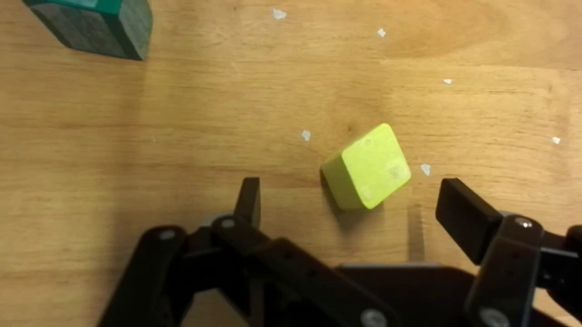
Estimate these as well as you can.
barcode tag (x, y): not found
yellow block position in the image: column 375, row 165
